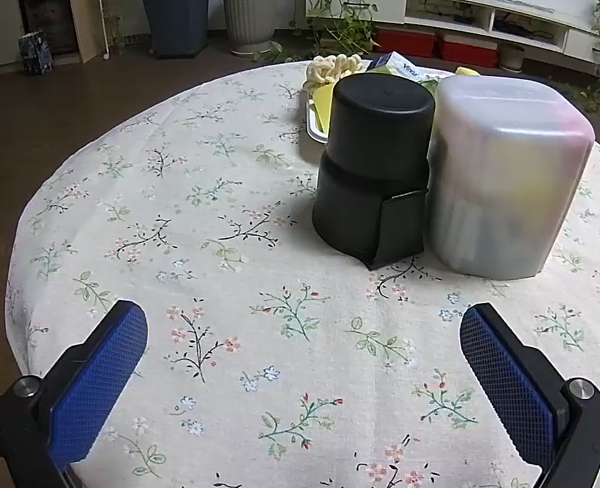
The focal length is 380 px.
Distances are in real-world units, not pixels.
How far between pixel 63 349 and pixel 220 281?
0.399 ft

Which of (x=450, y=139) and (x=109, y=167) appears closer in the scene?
(x=450, y=139)

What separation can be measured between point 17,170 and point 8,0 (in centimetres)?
161.2

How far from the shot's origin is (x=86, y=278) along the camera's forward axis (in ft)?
0.835

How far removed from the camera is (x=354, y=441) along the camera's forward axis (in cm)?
18.5

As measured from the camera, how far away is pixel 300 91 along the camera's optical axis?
47.3 cm

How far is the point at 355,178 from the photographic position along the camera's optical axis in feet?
0.793

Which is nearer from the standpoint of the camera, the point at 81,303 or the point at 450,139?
the point at 450,139

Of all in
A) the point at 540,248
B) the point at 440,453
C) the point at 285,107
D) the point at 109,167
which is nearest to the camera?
the point at 440,453

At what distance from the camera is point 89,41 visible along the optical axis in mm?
1891

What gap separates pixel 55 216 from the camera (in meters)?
0.298

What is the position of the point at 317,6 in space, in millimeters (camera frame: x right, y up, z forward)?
(83, 1119, 1560)

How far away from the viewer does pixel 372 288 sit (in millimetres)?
259

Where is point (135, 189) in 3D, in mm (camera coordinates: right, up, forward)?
(-153, 47, 329)

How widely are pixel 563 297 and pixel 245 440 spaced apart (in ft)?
0.810

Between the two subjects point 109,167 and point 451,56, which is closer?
point 109,167

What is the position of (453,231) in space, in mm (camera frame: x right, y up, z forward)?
(105, 7, 249)

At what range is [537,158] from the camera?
0.631ft

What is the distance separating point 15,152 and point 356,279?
1637 millimetres

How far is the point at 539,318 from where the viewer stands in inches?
9.18

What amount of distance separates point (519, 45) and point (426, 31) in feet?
1.913

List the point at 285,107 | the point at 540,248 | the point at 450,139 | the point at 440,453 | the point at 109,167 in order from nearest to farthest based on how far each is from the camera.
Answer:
the point at 440,453
the point at 450,139
the point at 540,248
the point at 109,167
the point at 285,107

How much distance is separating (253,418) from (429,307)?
0.134 metres
